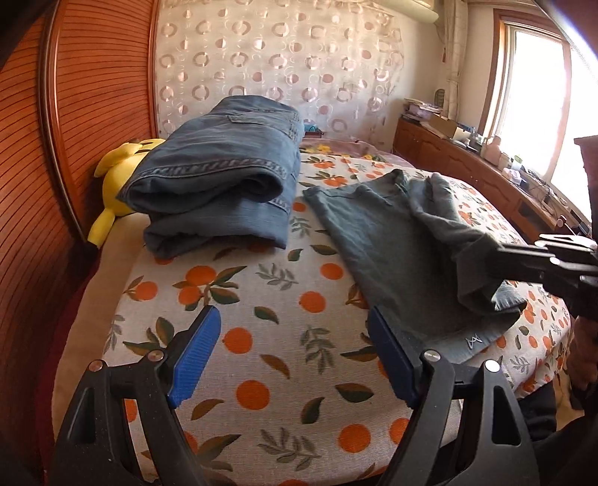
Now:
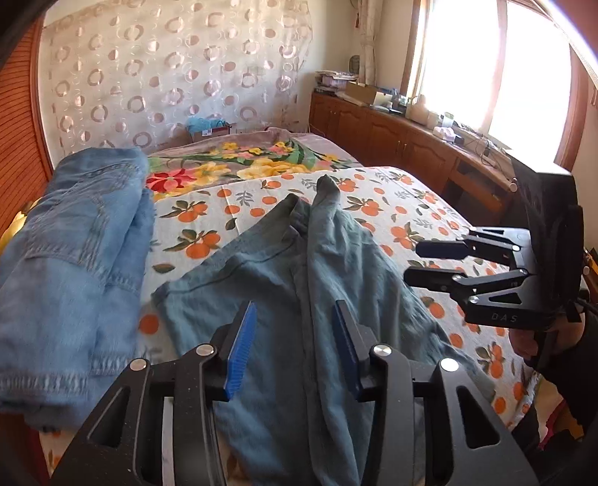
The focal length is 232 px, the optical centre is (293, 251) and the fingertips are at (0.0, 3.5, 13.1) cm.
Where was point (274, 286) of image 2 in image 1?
[389, 206]
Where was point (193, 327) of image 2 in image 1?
[334, 213]
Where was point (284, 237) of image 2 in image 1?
[391, 190]
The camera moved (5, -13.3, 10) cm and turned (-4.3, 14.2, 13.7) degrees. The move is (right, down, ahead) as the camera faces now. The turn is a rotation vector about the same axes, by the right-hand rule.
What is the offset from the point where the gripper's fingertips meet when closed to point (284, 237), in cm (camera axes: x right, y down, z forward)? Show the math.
Match in image 1: (391, 190)
Lens distortion: too large to triangulate
Estimated depth ≈ 25.2 cm
Right of the camera = (x − centre x) × depth / focal length = (284 − 293) × 25.2 / 232 = -1.0 cm
Down from the camera = (y − centre y) × depth / focal length = (237 − 251) × 25.2 / 232 = -1.5 cm
Offset = (right, down, depth) − fingertips = (-1.0, -1.5, 25.2) − (0.0, 3.5, 13.1) = (-1.0, -5.0, 12.1) cm
Is that point where the fingertips would close? no
